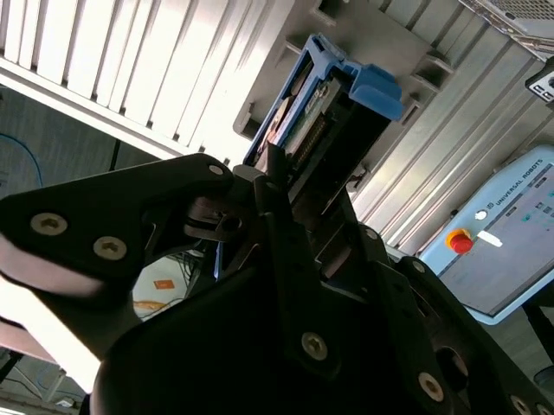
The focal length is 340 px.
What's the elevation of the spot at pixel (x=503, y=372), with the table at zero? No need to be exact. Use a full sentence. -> Measured up from the table, the spot at pixel (x=503, y=372) is at 41 centimetres.
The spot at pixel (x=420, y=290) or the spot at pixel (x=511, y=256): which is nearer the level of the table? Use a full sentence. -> Of the spot at pixel (x=420, y=290) and the spot at pixel (x=511, y=256), the spot at pixel (x=511, y=256) is lower.
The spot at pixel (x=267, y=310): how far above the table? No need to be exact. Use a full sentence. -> Measured up from the table, the spot at pixel (x=267, y=310) is at 41 centimetres.
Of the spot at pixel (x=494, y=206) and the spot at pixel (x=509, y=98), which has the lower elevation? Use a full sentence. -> The one that's lower is the spot at pixel (x=509, y=98).
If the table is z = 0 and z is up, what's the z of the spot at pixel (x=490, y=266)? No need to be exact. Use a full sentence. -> Relative to the table, the height of the spot at pixel (x=490, y=266) is 3 centimetres.
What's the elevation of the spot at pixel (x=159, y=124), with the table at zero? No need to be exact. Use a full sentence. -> Relative to the table, the height of the spot at pixel (x=159, y=124) is 0 centimetres.
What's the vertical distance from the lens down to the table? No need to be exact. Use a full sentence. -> The camera is 46 centimetres above the table.
